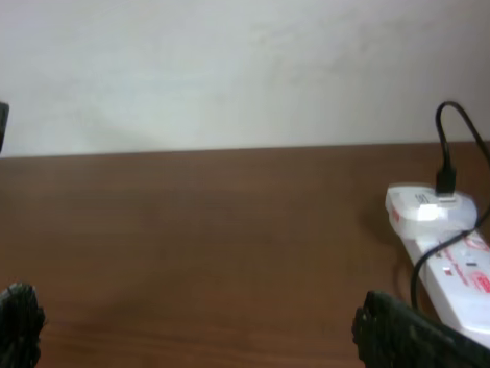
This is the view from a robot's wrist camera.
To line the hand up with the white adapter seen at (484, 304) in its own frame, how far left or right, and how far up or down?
In the gripper's frame, pointing the fingers straight at the white adapter seen at (484, 304) calls for a shift of 21.6 cm to the right and 12.4 cm down.

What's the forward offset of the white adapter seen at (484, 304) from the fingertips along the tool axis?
12.4 cm or so.

